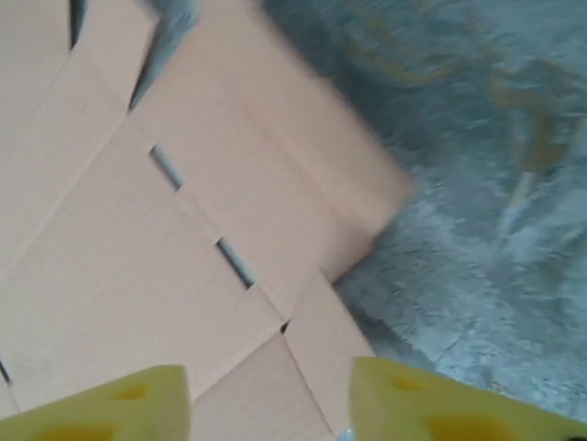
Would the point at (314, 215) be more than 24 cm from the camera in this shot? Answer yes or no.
No
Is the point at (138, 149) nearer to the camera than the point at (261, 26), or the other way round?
The point at (261, 26)
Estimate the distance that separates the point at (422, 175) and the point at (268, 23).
~7.1 cm
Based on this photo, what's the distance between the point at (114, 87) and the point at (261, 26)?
~7.0 cm
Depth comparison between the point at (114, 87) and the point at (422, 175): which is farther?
The point at (114, 87)
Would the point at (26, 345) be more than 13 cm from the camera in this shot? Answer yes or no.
Yes
